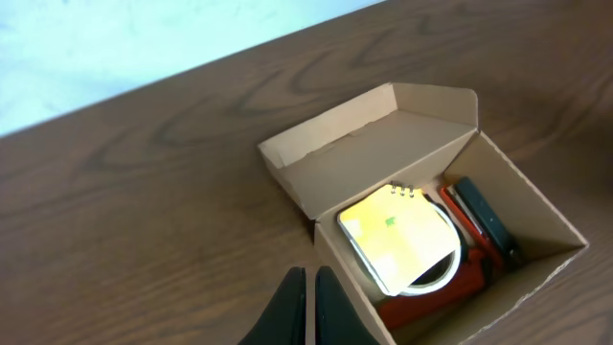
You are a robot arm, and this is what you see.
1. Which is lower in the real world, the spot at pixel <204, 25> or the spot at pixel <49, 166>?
the spot at pixel <49, 166>
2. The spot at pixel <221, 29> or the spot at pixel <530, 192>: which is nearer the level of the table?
the spot at pixel <221, 29>
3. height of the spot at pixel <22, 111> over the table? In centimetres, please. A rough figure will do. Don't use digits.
two centimetres
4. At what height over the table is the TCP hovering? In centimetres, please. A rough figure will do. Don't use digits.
twenty-six centimetres
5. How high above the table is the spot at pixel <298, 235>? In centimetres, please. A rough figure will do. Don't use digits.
zero centimetres
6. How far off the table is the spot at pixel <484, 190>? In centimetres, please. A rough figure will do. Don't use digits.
five centimetres
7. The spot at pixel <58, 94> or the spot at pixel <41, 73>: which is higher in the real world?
the spot at pixel <41, 73>
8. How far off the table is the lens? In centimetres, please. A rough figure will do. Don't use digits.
thirty-six centimetres
